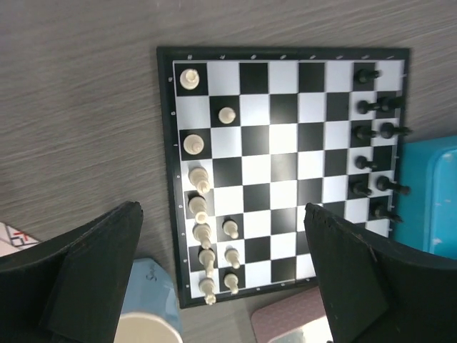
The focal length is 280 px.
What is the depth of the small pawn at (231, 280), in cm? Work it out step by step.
Actual span: about 2.2 cm
Opposite edges: (227, 274), (238, 291)
Span in the image = sqrt((238 - 227)^2 + (291 - 274)^2) = 20 px
Depth = focal length * actual span / span in the image = 280 * 2.2 / 20 = 30.8 cm
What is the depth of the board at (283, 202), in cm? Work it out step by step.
Actual span: about 27.6 cm
Opposite edges: (283, 48), (283, 289)
Span in the image = 289 - 48 = 241 px
Depth = focal length * actual span / span in the image = 280 * 27.6 / 241 = 32.1 cm
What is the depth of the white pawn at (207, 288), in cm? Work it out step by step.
Actual span: about 2.9 cm
Opposite edges: (203, 278), (214, 302)
Span in the image = sqrt((214 - 203)^2 + (302 - 278)^2) = 26 px
Depth = focal length * actual span / span in the image = 280 * 2.9 / 26 = 31.2 cm
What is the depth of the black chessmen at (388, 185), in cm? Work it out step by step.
Actual span: about 3.8 cm
Opposite edges: (376, 180), (407, 194)
Span in the image = sqrt((407 - 376)^2 + (194 - 180)^2) = 34 px
Depth = focal length * actual span / span in the image = 280 * 3.8 / 34 = 31.3 cm
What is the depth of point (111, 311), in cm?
10.9
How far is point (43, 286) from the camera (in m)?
0.068
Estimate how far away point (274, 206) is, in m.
0.317
